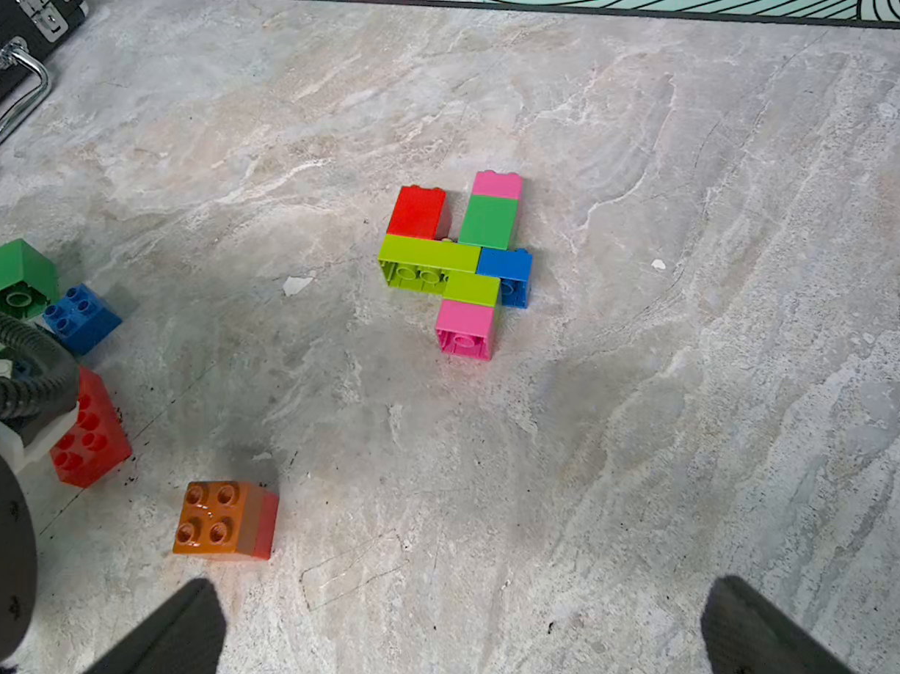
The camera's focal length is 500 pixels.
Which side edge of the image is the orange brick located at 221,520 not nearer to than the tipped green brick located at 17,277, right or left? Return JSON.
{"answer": "left"}
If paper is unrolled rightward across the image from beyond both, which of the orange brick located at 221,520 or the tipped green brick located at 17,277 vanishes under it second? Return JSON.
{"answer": "the orange brick"}
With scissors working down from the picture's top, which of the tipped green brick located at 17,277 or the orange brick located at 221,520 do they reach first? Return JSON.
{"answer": "the tipped green brick"}
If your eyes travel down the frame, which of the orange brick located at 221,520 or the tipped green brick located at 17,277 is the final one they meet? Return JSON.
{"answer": "the orange brick"}
